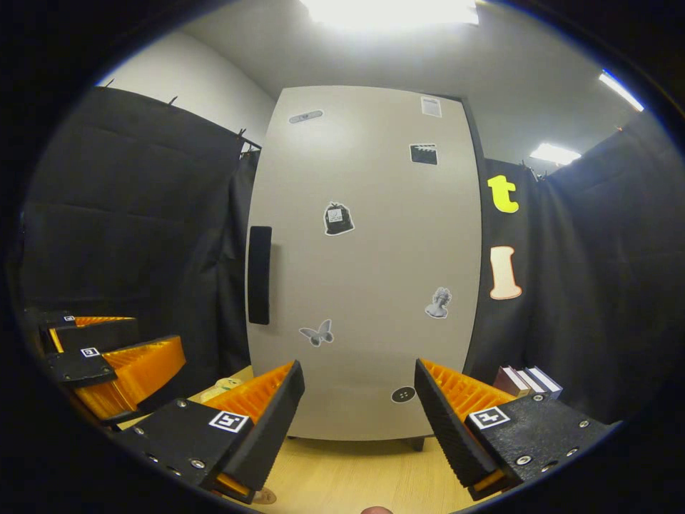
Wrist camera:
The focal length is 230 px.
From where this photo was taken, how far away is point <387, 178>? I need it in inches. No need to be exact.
11 in
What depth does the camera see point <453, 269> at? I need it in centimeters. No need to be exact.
29 cm
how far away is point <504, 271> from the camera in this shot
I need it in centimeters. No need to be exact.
85 cm
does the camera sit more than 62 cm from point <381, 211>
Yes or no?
No
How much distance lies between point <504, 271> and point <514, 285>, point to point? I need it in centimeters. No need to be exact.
9 cm
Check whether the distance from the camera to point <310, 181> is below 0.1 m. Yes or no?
No
